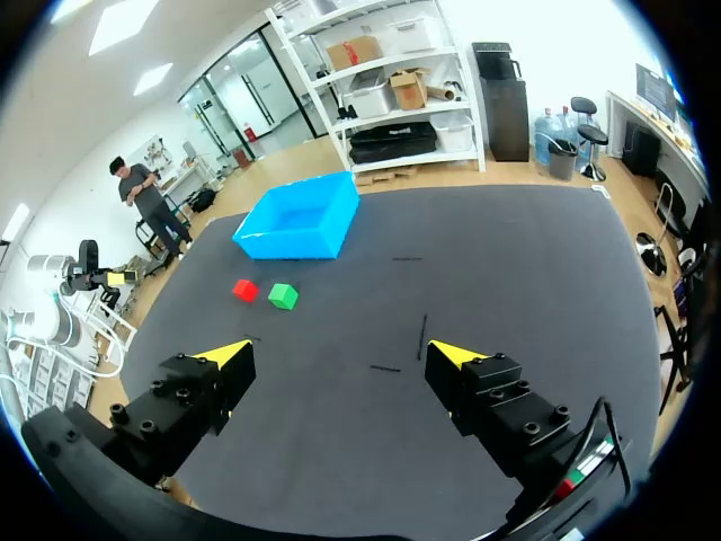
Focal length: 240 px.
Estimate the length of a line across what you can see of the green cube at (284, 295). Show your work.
Real span ~ 4.5 cm
Edge pixels: (270, 291), (297, 300)
Apparent span = sqrt((297 - 270)**2 + (300 - 291)**2) = 28 px
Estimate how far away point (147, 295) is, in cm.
239.1
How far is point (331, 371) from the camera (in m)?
0.27
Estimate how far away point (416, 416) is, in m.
0.20
